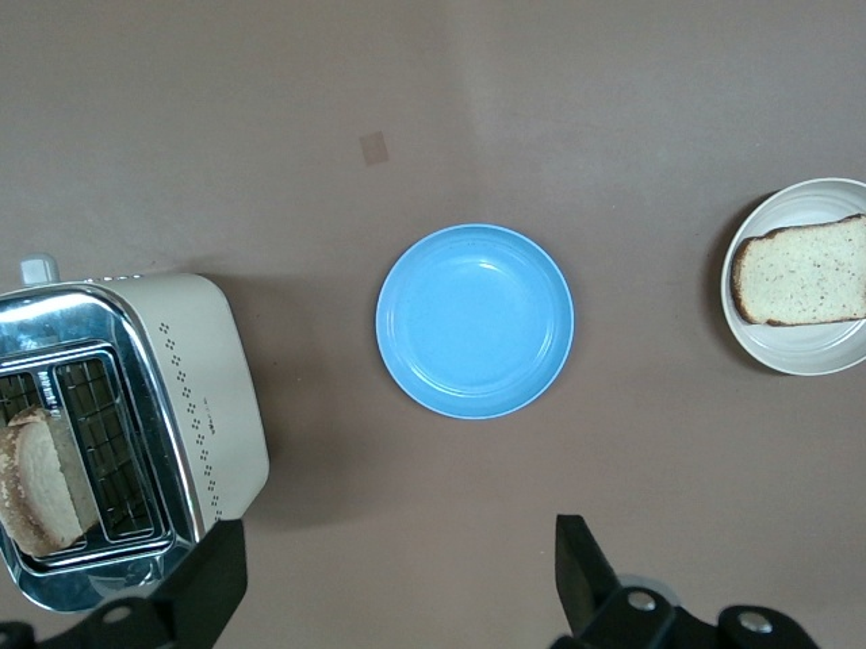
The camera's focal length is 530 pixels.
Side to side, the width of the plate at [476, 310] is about 200 mm.
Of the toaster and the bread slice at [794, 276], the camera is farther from the bread slice.
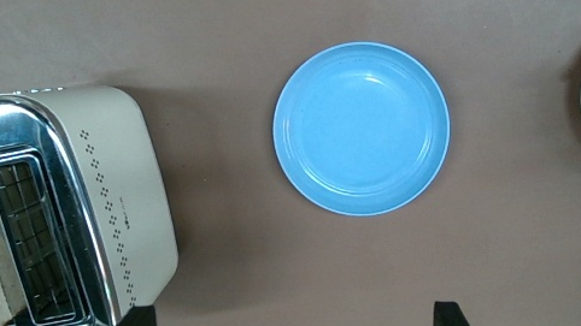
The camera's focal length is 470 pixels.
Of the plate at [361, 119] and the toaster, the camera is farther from the plate.
